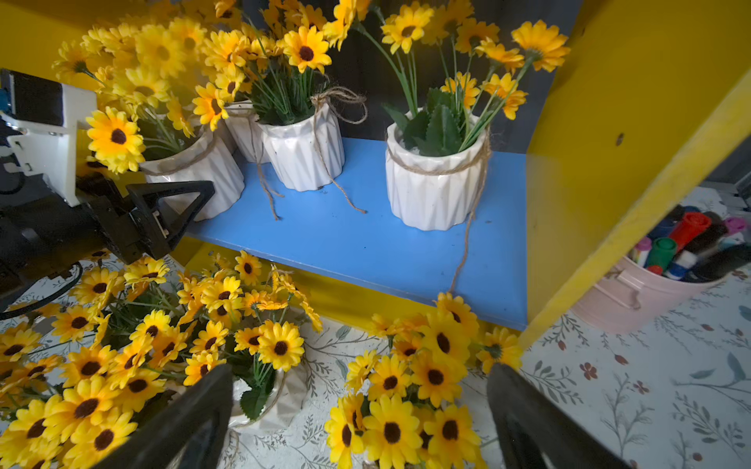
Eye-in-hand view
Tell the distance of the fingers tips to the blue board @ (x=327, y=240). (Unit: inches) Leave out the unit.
7.9

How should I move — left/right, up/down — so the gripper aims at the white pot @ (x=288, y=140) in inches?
3.4 to the left and 1.6 up

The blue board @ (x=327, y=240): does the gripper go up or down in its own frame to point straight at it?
down

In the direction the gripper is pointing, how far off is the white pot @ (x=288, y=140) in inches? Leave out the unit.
9.1

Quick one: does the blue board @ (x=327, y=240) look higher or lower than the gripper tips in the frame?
higher

